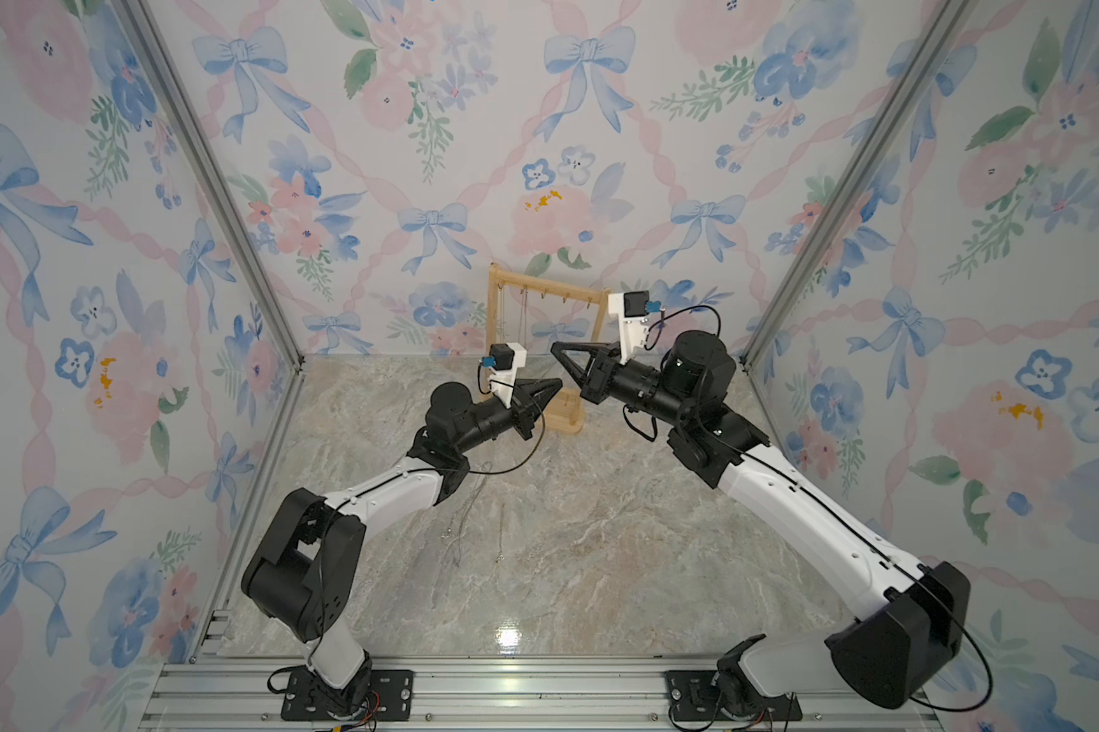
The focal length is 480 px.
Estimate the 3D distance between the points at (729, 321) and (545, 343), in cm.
46.1
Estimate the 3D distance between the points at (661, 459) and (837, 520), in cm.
58.4
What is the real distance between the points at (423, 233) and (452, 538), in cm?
63.2
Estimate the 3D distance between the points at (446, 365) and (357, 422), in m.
0.270
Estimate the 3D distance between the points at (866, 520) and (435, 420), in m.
0.826
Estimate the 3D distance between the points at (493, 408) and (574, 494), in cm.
36.6
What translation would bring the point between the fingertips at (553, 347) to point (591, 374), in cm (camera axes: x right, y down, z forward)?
4.6, 4.2, -4.2
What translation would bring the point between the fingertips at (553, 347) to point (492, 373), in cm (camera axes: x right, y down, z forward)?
-8.7, 3.7, 0.9
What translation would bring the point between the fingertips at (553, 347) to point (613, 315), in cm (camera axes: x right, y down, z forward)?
6.8, -3.2, -7.1
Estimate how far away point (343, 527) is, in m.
0.475
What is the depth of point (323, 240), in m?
1.013
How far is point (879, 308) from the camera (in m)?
0.850
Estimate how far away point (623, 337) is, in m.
0.604
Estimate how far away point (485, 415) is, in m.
0.716
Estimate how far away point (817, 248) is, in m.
0.988
